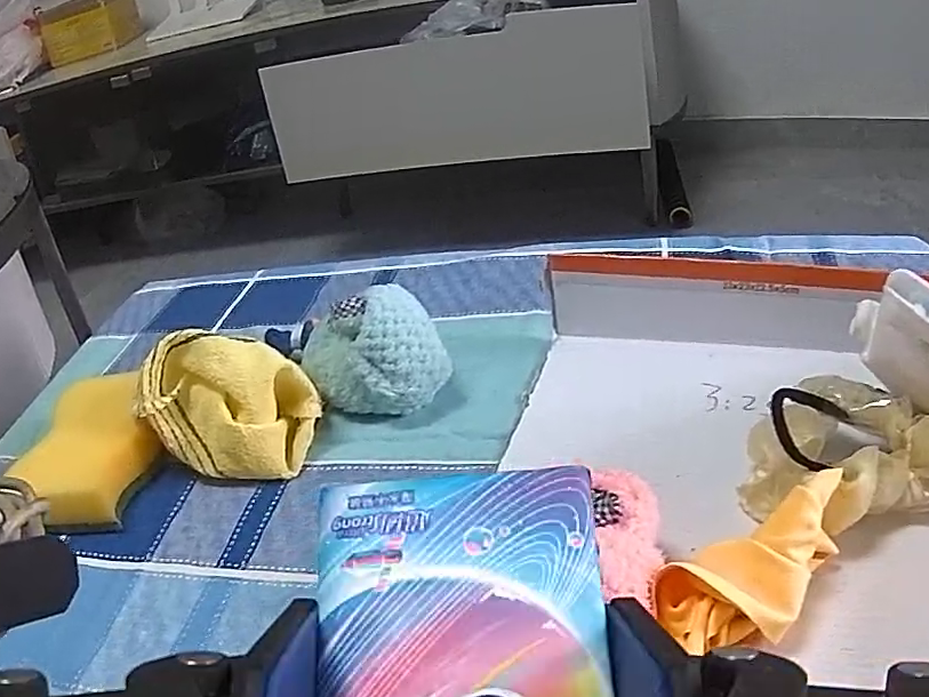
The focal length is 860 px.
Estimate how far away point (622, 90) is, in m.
1.16
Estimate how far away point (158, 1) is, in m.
1.55
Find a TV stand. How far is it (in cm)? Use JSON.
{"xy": [583, 74], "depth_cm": 115.0}
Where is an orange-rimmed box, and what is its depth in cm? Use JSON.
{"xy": [666, 363], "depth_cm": 40.8}
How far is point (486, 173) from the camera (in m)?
1.66
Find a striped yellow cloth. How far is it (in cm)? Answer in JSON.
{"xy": [234, 410], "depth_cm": 37.9}
